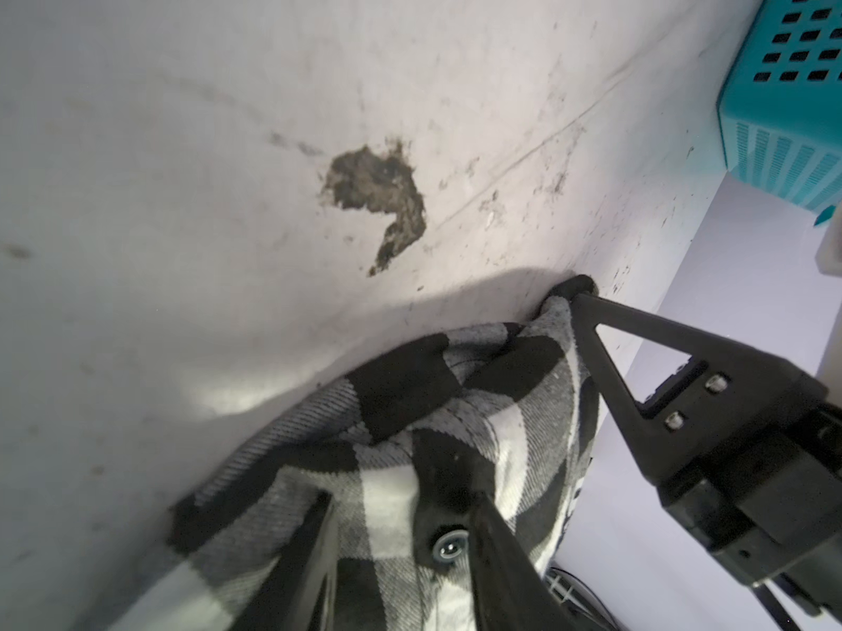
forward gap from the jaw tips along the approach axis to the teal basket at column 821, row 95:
18.6 centimetres
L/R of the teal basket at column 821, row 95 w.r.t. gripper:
Right
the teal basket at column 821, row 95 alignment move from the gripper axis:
25.7 centimetres to the right, 10.1 centimetres up
